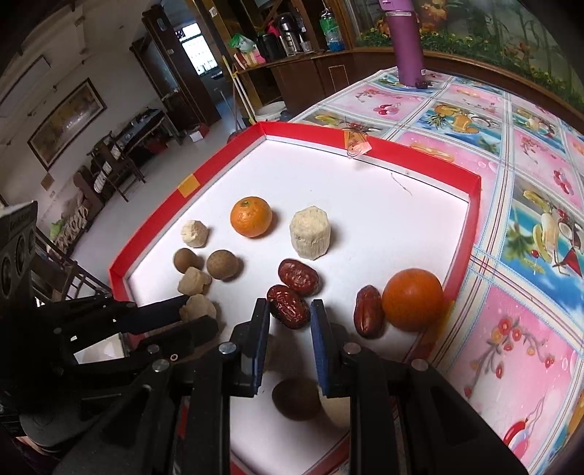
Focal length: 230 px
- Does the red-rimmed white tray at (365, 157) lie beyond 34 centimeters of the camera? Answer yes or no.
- No
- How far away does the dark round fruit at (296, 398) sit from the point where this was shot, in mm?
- 92 millimeters
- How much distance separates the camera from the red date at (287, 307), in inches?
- 4.7 inches
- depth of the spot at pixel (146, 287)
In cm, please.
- 19.1 centimeters
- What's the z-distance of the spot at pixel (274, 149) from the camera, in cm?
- 25.4 centimeters
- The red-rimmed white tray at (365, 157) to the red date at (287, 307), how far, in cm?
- 15.9 centimeters
